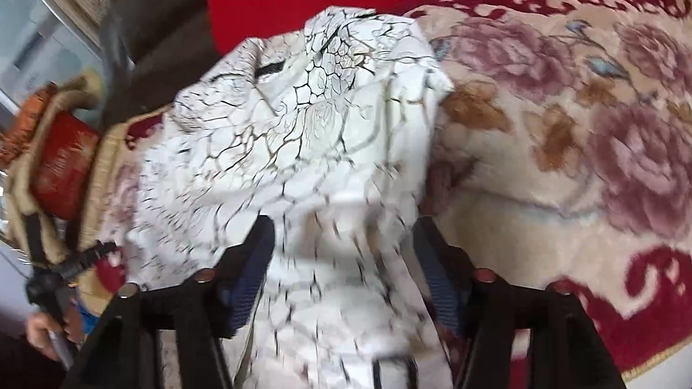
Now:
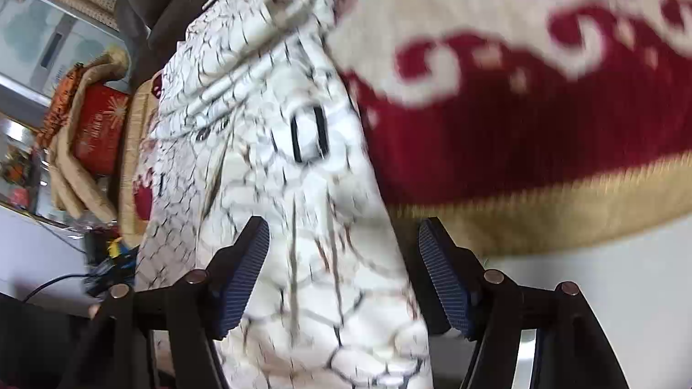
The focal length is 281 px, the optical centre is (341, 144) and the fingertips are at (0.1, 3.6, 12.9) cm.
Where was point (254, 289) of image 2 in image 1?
out of view
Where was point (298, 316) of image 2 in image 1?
out of view
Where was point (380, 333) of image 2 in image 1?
out of view
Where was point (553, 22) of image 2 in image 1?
[630, 271]
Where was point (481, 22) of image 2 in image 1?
[577, 269]
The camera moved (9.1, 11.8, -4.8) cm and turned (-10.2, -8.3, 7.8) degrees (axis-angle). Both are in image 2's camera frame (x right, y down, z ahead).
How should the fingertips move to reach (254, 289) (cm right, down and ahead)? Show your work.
In image 1: out of view, so can't triangulate
Estimated depth ≈ 18.0 cm
Right of the camera ≈ -6.4 cm
Down from the camera ≈ 10.7 cm
Offset = (right, down, depth) - fingertips = (-6.4, 10.7, 18.0) - (0.1, 3.6, 12.9) = (-6.5, 7.1, 5.1) cm
Would the fingertips close on that exact spot? no
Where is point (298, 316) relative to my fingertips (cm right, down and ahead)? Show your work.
In image 1: out of view, so can't triangulate
Estimated depth ≈ 16.2 cm
Right of the camera ≈ -2.9 cm
Down from the camera ≈ 11.6 cm
Offset = (right, down, depth) - fingertips = (-2.9, 11.6, 16.2) - (0.1, 3.6, 12.9) = (-3.0, 8.0, 3.3) cm
Would the fingertips close on that exact spot? no
